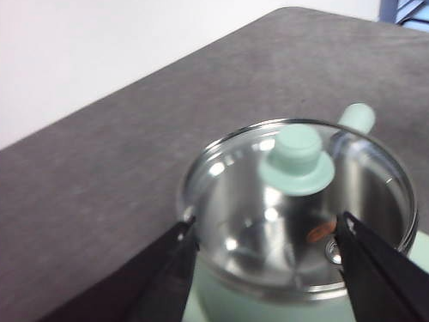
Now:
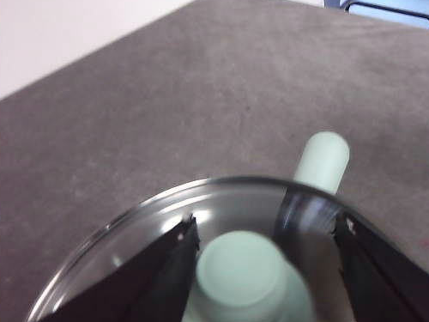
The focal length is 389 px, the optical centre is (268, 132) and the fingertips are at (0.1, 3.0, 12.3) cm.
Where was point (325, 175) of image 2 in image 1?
[357, 125]
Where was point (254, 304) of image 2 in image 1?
[305, 148]
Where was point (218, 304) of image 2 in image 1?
[286, 147]
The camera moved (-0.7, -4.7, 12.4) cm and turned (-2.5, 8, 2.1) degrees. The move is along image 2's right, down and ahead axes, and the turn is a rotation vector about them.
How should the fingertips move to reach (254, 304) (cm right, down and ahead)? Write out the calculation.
In image 1: (305, 148)
Lens distortion: small
With the camera's turn undone = (305, 148) rotated by (2.5, -8, -2.1) degrees = (251, 131)
Disparity in y = 131 - 304 = -173 px
Pixels from centre = 131 - 132 = -1 px
Depth = (focal length * move down - pixels from centre * move ahead) / disparity = (389 * (-4.7) - (-1) * 12.4) / (-173) = (-1828.3 - (-12.4)) / (-173) = -1815.9 / (-173) = 10.5 cm
Right of the camera = (x - centre x) * depth / focal length = (254 - 268) * 10.5 / 389 = -0.4 cm
Down from the camera = (y - centre y) * depth / focal length = (304 - 132) * 10.5 / 389 = 4.6 cm
Offset = (right, down, depth) - fingertips = (-0.4, 4.6, 10.5) - (0.1, 3.0, 12.3) = (-0.5, 1.6, -1.8) cm
Would the fingertips close on that exact spot? yes
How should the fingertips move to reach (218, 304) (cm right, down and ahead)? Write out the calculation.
In image 1: (286, 147)
Lens distortion: small
With the camera's turn undone = (286, 147) rotated by (2.5, -8, -2.1) degrees = (232, 130)
Disparity in y = 130 - 304 = -174 px
Pixels from centre = 130 - 132 = -2 px
Depth = (focal length * move down - pixels from centre * move ahead) / disparity = (389 * (-4.7) - (-2) * 12.4) / (-174) = (-1828.3 - (-24.8)) / (-174) = -1803.5 / (-174) = 10.4 cm
Right of the camera = (x - centre x) * depth / focal length = (218 - 268) * 10.4 / 389 = -1.3 cm
Down from the camera = (y - centre y) * depth / focal length = (304 - 132) * 10.4 / 389 = 4.6 cm
Offset = (right, down, depth) - fingertips = (-1.3, 4.6, 10.4) - (0.1, 3.0, 12.3) = (-1.4, 1.6, -1.9) cm
Would the fingertips close on that exact spot? yes
